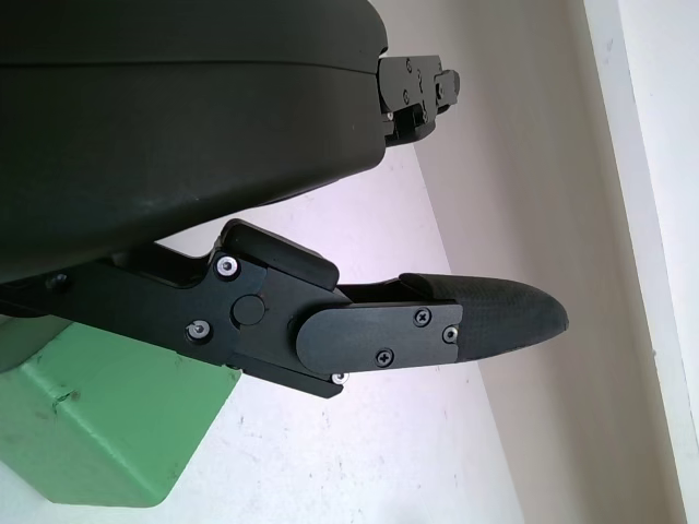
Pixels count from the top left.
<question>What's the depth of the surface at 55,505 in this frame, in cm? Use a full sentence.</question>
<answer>Along the camera's viewing axis, the surface at 55,505 is 11.2 cm out.</answer>
